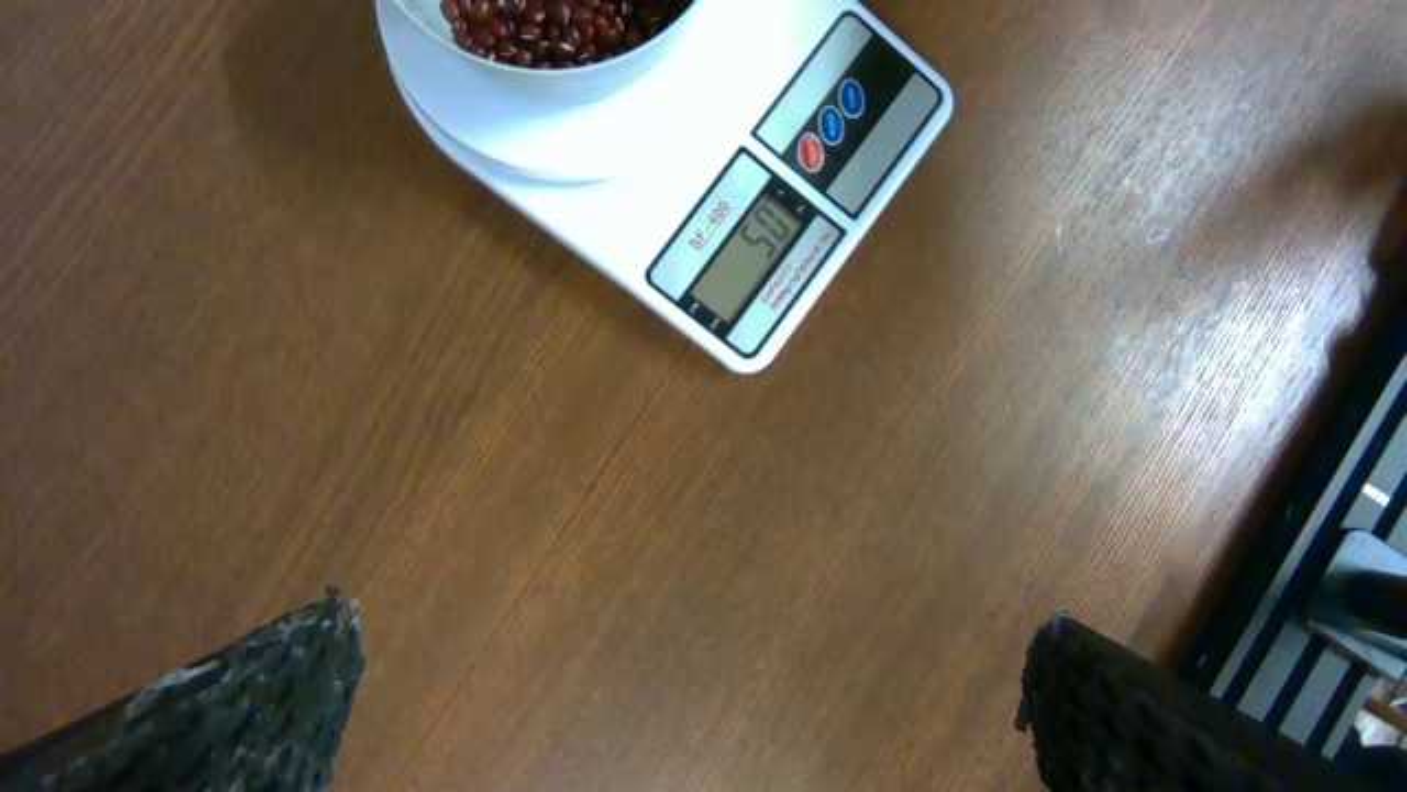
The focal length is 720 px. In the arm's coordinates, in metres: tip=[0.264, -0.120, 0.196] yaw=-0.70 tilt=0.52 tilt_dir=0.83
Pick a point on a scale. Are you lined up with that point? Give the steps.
Scale: at (711, 179)
Spot straight below the gripper: (690, 506)
Gap right in the picture ≈ 0.007 m
Gap up in the picture ≈ 0.133 m
Picture right, in the arm's axes = (cos(yaw), sin(yaw)) = (cos(-0.70), sin(-0.70)) = (0.765, -0.644)
Picture up, in the arm's axes = (-sin(yaw), cos(yaw)) = (0.644, 0.765)
Move = gap right · picture right + gap up · picture up = 0.007 · (0.765, -0.644) + 0.133 · (0.644, 0.765) = (0.091, 0.097) m
Goal = tip + move = (0.264, -0.120) + (0.091, 0.097) = (0.355, -0.023) m
Length of the move = √(0.091² + 0.097²) = 0.133 m
Lined up (within 0.02 m)? 0.133 ≥ 0.02, so no
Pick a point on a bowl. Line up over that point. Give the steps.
Bowl: at (588, 80)
Spot straight below the gripper: (690, 506)
Gap right in the picture ≈ -0.036 m
Gap up in the picture ≈ 0.146 m
Picture right, in the arm's axes = (cos(yaw), sin(yaw)) = (cos(-0.70), sin(-0.70)) = (0.765, -0.644)
Picture up, in the arm's axes = (-sin(yaw), cos(yaw)) = (0.644, 0.765)
Move = gap right · picture right + gap up · picture up = -0.036 · (0.765, -0.644) + 0.146 · (0.644, 0.765) = (0.066, 0.135) m
Goal = tip + move = (0.264, -0.120) + (0.066, 0.135) = (0.330, 0.015) m
Length of the move = √(0.066² + 0.135²) = 0.150 m
Lined up before the move (within 0.02 m)? 0.150 ≥ 0.02, so no
